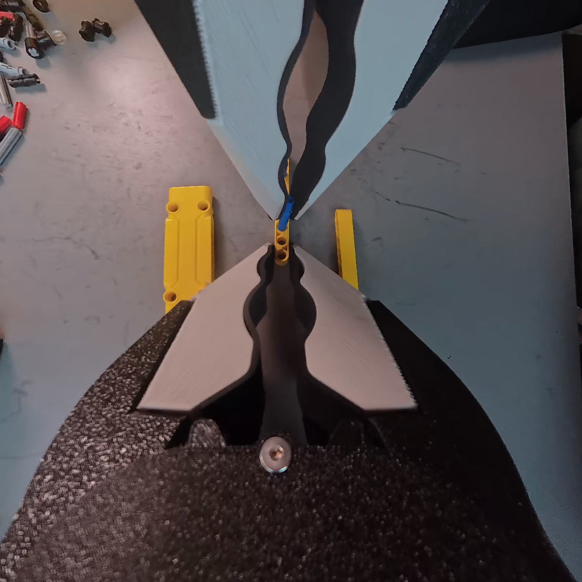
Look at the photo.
Input: What is the distance between the camera and the surface at (317, 127)? In inches, please.
Output: around 3.8 inches
Input: Report the depth value at the surface at (223, 206). In inches, please.
Output: around 6.1 inches
Input: Which is further off, the surface at (191, 357) or the surface at (24, 95)?
Output: the surface at (24, 95)
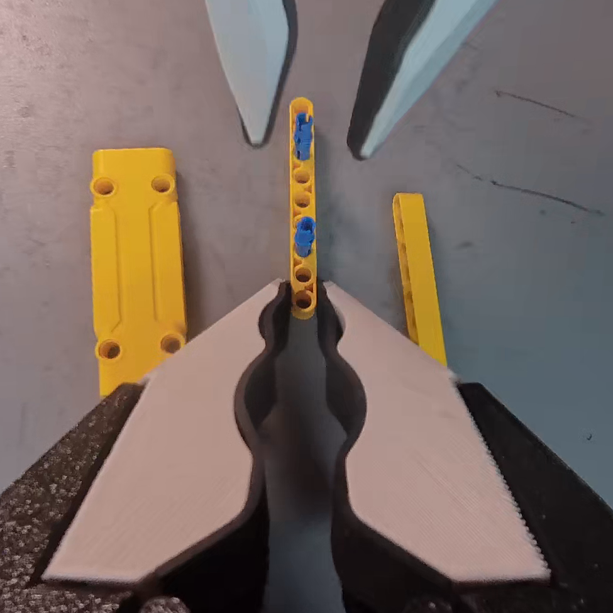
Input: What is the distance between the camera and the surface at (255, 117)? In inches, please.
Output: around 4.3 inches
Input: Report the depth value at the surface at (110, 161). In inches, please.
Output: around 5.9 inches
Input: Which is further off, the surface at (24, 17) or the surface at (340, 601)?
Output: the surface at (24, 17)
